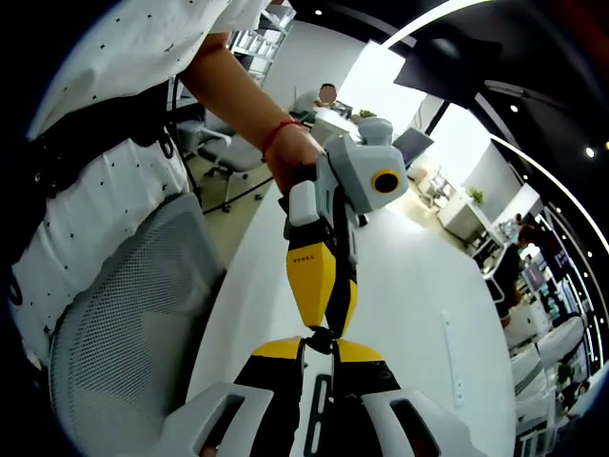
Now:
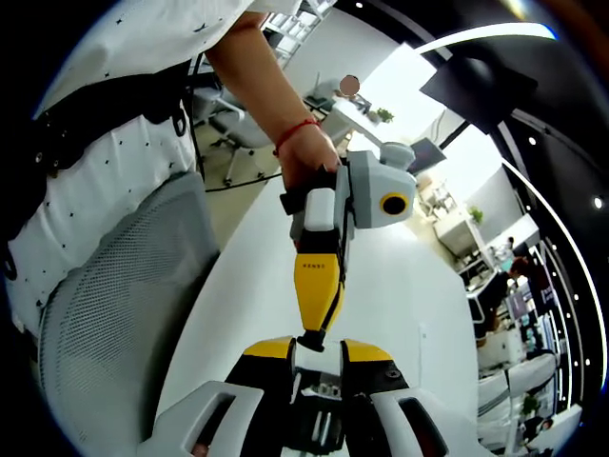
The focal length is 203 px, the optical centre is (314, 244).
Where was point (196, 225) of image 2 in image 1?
[198, 245]
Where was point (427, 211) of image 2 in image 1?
[428, 203]
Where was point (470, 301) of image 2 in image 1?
[487, 282]
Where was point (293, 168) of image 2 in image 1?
[280, 171]
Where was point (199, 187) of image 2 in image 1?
[195, 208]
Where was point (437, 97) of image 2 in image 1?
[411, 85]
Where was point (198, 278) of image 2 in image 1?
[207, 299]
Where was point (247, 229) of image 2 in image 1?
[251, 245]
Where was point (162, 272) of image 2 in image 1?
[170, 296]
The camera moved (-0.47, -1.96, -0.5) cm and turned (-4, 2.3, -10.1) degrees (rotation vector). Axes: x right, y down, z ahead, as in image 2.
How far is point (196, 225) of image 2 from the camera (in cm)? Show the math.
Match in image 1: (198, 245)
Lens distortion: too large to triangulate
Estimated depth ≈ 25.7 cm
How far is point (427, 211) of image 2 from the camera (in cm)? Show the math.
Match in image 1: (428, 203)
Lens distortion: too large to triangulate
Estimated depth ≈ 405.1 cm
